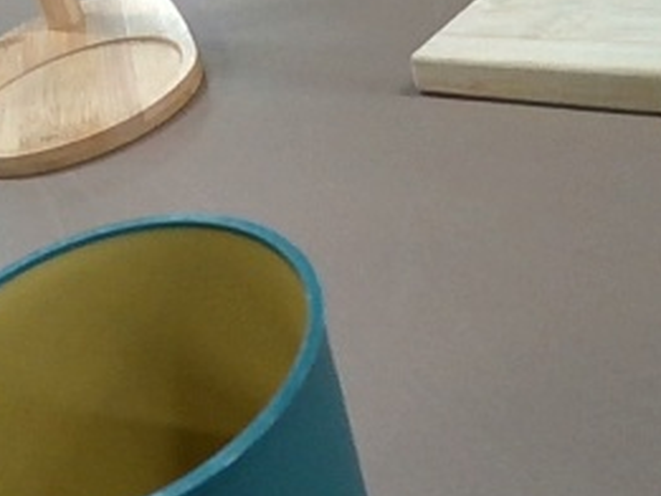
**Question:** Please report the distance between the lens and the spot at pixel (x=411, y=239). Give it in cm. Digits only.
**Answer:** 34.8

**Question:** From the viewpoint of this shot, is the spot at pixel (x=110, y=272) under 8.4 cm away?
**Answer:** No

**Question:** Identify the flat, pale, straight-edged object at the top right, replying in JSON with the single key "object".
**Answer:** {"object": "board"}

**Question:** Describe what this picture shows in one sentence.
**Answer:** An open teal container with a yellowish inside stands on a grey-brown surface, with a rounded wooden base and a pale board behind it.

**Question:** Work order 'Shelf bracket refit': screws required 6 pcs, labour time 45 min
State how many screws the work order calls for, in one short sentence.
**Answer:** The work order calls for 6 screws.

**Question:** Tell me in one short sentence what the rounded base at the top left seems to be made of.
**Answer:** It seems to be made of wood.

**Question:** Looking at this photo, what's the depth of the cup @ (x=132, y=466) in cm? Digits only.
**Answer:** 21.6

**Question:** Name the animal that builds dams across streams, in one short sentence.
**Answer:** Beavers build dams across streams.

